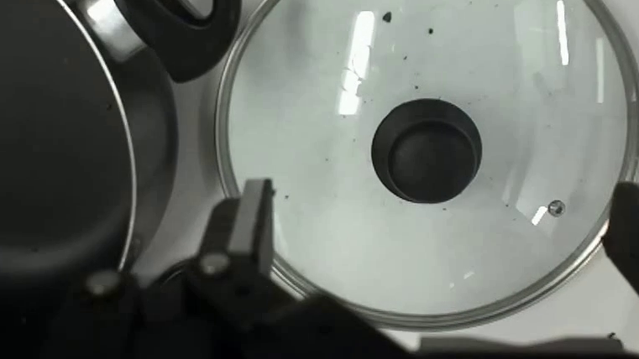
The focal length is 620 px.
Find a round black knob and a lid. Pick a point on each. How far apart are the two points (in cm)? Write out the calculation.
Round black knob: at (427, 141), depth ≈ 34.7 cm
Lid: at (432, 95), depth ≈ 36.7 cm
Gap in the image plane ≈ 2.8 cm
Depth gap = 36.7 - 34.7 = 2.0 cm
Straight-line distance = √(gap in the image plane² + depth gap²) = √(2.8² + 2.0²) = 3.4 cm
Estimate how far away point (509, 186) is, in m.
0.377
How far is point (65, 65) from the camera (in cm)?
38.6
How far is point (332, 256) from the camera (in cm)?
39.8
